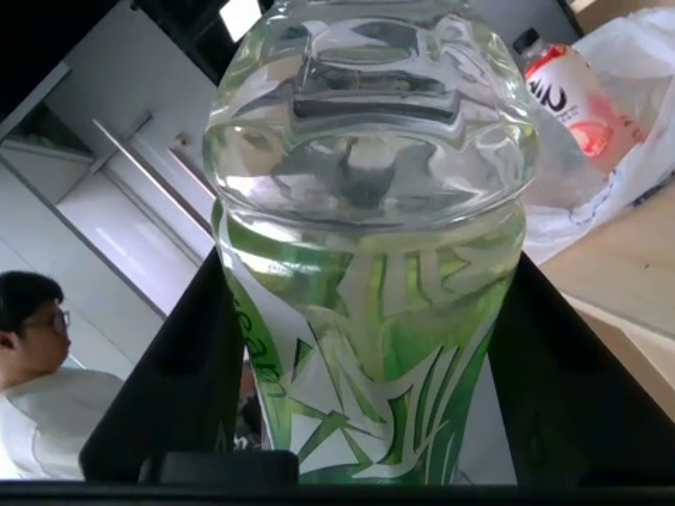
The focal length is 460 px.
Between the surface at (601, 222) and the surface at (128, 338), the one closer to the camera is the surface at (601, 222).
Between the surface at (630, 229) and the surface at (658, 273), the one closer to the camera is the surface at (658, 273).
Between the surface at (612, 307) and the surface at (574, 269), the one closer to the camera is the surface at (612, 307).
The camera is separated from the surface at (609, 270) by 43.9 centimetres.
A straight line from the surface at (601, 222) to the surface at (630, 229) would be 3.1 centimetres long.
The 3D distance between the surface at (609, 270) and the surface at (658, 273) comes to 5.6 centimetres.
